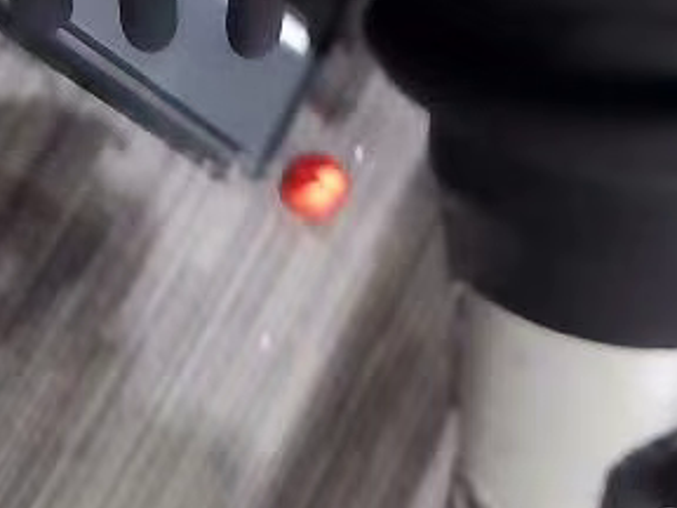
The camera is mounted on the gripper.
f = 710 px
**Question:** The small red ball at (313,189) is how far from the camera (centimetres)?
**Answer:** 63.2 cm

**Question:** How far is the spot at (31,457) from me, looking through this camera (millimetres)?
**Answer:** 580 mm

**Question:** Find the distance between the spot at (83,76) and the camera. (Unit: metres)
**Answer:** 0.568 m

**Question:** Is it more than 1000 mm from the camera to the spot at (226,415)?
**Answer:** no

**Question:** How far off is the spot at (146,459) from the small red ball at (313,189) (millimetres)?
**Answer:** 282 mm

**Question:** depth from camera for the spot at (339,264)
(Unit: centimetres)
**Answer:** 70.7 cm

